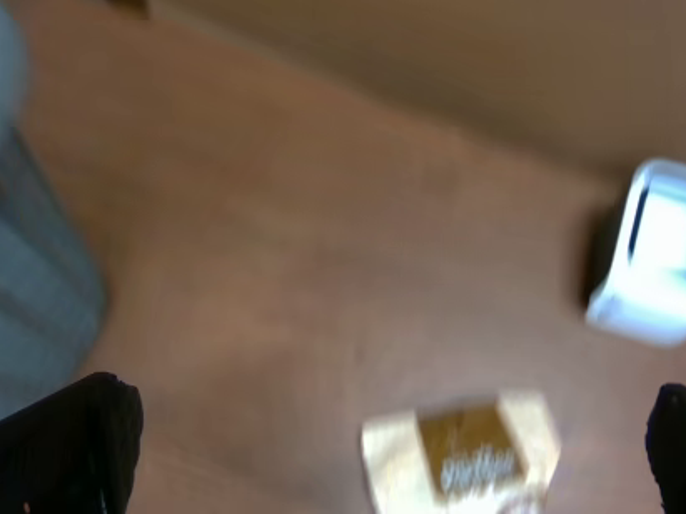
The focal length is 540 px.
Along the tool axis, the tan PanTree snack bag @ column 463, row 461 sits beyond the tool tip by 214 mm.
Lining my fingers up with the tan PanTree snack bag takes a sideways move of 56 mm to the right.
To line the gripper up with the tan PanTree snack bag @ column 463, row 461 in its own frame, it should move 56 mm to the right and 274 mm down.
